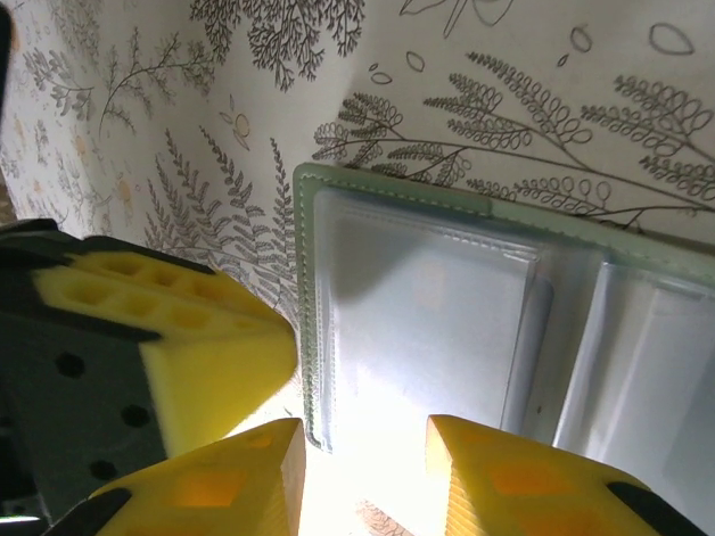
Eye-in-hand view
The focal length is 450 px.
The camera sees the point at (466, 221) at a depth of 93 millimetres.
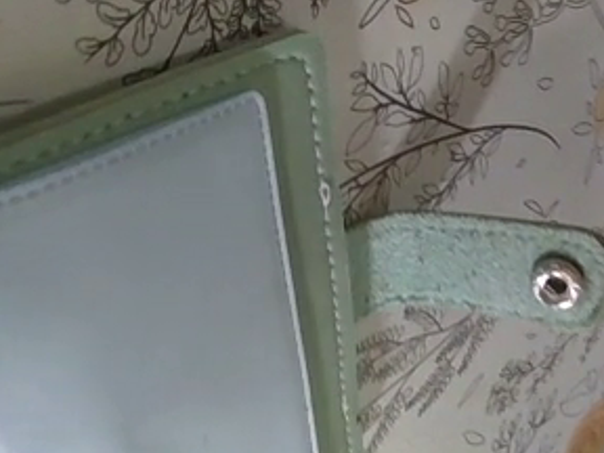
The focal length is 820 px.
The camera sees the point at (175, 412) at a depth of 129 millimetres.
